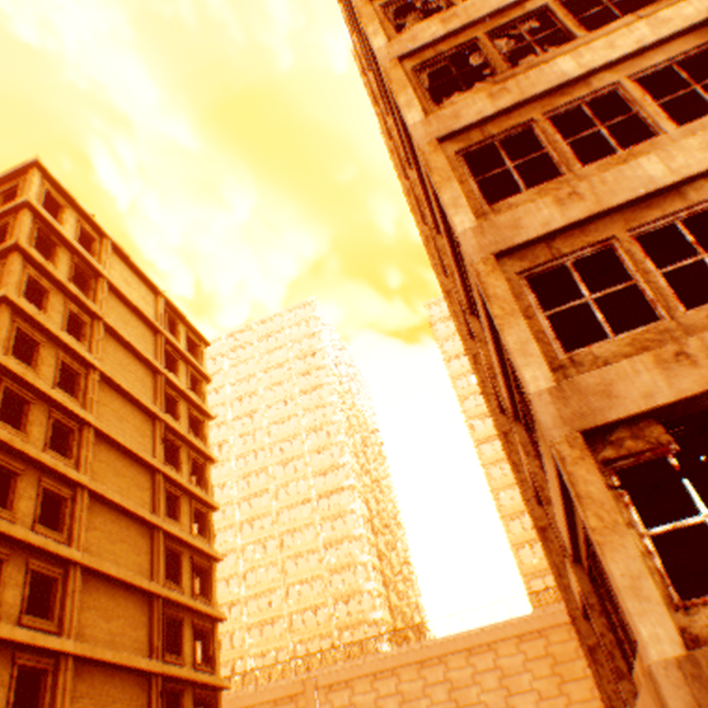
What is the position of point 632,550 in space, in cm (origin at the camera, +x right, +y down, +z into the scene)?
(273, 195, 592)

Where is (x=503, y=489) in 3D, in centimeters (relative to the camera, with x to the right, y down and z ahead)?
(1552, 1420, 6227)

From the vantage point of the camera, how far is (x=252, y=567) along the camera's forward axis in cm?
6663

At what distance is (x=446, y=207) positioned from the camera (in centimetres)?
947

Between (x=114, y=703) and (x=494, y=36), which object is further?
(x=114, y=703)

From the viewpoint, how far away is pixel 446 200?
31.4ft

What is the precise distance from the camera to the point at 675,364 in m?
6.83

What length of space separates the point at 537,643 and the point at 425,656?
8702 mm

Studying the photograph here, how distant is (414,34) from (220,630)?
65.0 m

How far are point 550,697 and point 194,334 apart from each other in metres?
36.4

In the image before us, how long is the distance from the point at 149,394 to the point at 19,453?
10.6 metres

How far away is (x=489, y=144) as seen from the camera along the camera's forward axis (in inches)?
404

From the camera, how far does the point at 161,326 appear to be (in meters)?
33.9

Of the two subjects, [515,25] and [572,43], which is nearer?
[572,43]

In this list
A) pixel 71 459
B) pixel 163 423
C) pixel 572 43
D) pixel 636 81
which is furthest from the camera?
pixel 163 423

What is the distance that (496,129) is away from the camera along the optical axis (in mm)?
10267

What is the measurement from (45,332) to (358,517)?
4773cm

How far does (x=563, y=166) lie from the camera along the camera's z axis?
9342 millimetres

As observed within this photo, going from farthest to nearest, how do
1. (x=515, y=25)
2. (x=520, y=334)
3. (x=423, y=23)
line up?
1. (x=423, y=23)
2. (x=515, y=25)
3. (x=520, y=334)

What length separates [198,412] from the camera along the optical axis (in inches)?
1392

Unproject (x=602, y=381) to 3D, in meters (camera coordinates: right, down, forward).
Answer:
(2.86, 0.33, 7.01)

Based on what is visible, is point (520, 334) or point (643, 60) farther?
point (643, 60)

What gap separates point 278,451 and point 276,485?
4656mm
